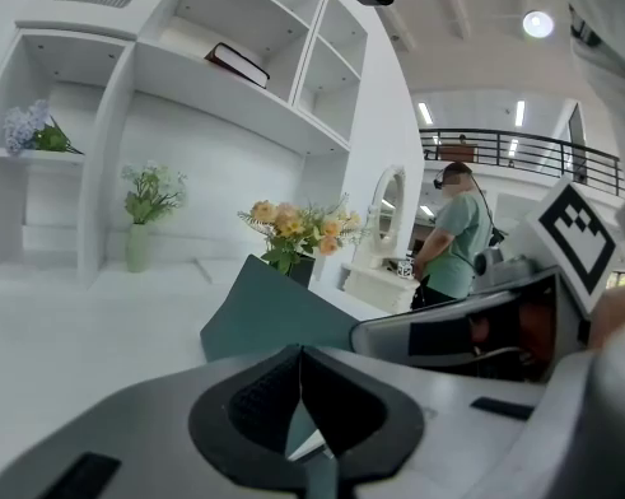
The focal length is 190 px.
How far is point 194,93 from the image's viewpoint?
1.268ft

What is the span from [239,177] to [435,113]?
5.235 meters

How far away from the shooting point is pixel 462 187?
1127 mm

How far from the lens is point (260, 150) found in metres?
0.679

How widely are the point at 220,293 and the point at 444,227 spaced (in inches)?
47.87

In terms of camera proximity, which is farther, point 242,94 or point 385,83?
point 385,83

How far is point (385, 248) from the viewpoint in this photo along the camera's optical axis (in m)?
1.640

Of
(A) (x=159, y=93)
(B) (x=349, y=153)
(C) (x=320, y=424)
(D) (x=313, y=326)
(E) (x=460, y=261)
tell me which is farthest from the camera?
(E) (x=460, y=261)

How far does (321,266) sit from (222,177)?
0.490 m

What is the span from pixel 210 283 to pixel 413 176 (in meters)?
2.191

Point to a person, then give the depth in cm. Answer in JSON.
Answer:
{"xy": [452, 236], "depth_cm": 102.2}

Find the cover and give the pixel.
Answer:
(274,313)

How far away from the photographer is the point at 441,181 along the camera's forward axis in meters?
1.419

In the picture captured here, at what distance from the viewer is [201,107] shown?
0.466 m

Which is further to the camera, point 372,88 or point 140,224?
point 372,88

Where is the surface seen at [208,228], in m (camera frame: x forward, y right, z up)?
(0.615, -0.364, 0.075)

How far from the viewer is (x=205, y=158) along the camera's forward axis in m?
0.547

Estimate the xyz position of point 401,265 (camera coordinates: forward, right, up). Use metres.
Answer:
(1.223, 0.591, -0.104)

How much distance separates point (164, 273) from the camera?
0.437 metres
